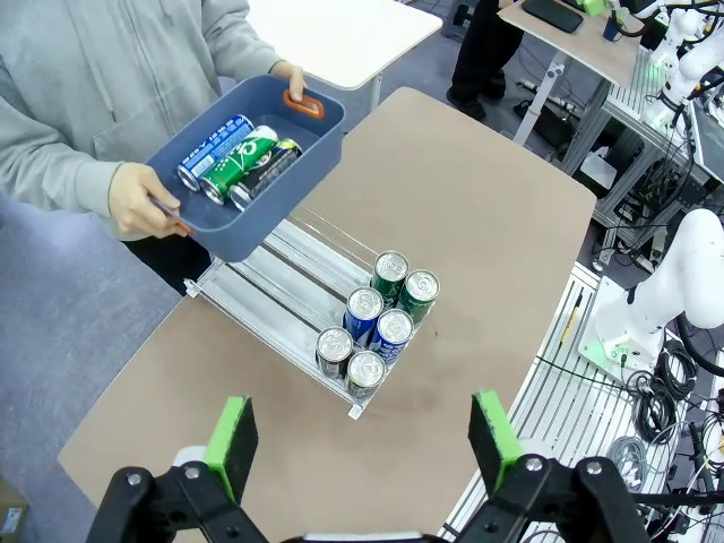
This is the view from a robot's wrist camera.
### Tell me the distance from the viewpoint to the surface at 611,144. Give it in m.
1.974

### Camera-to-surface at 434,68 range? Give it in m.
2.572

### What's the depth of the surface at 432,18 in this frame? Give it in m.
1.241

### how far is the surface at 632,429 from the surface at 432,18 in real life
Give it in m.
1.425

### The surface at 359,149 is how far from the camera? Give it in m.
0.897

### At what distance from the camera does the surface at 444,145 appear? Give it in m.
0.932

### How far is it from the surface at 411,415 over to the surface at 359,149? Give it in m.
0.582

